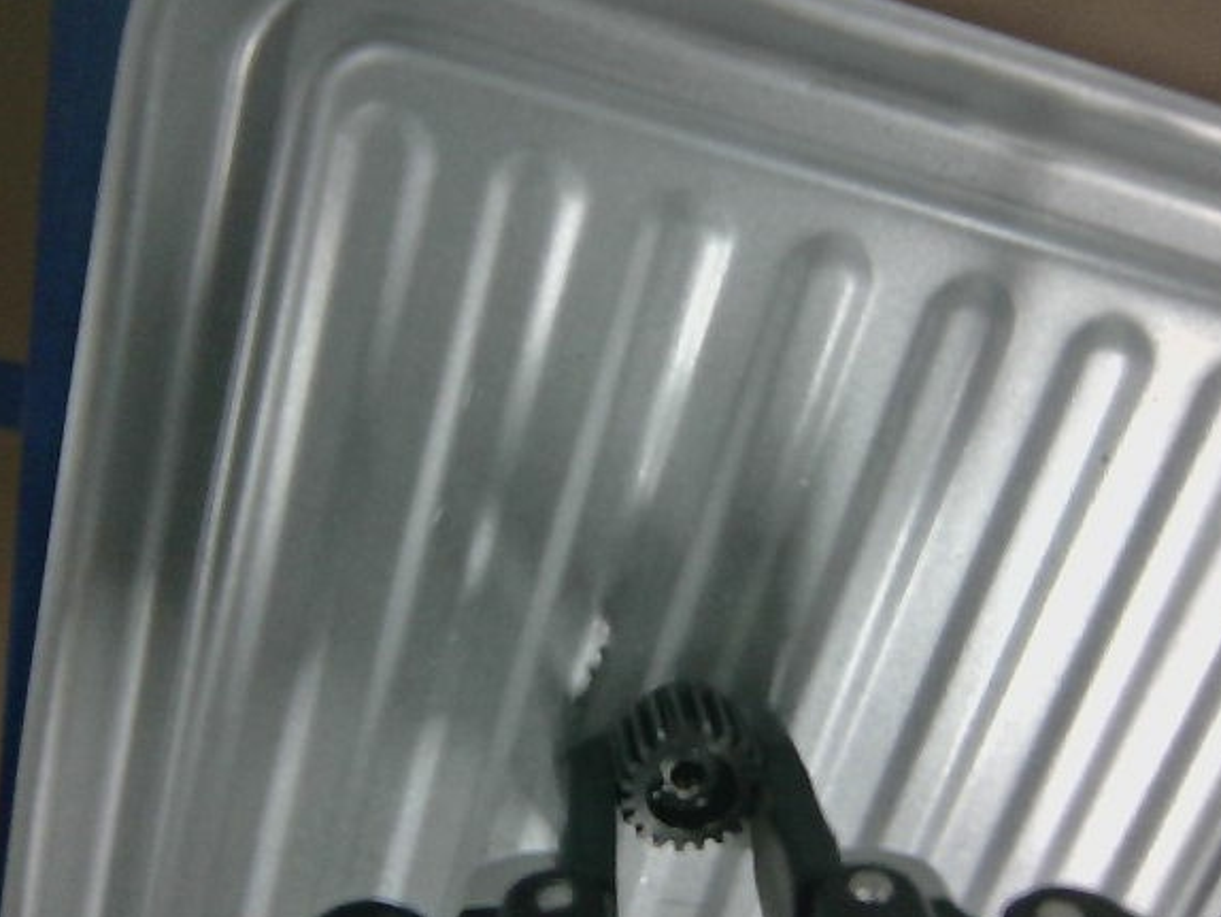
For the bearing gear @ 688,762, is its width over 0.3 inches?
yes
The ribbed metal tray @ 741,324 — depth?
around 5.2 inches
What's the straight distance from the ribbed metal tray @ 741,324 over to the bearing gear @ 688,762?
around 2.5 inches
